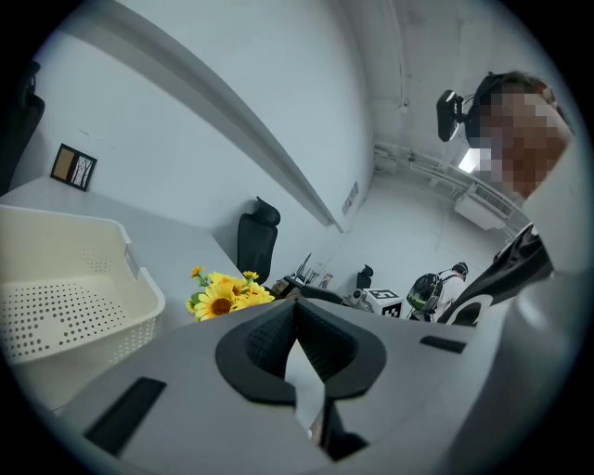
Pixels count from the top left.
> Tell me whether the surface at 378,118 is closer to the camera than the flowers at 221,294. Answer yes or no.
no
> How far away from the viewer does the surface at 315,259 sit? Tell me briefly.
It's 252 cm away.
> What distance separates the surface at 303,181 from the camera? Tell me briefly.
120 cm.
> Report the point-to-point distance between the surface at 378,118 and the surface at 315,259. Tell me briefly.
Straight line: 251 cm.
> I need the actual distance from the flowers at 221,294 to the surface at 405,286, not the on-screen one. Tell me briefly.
Best guess: 285 cm.
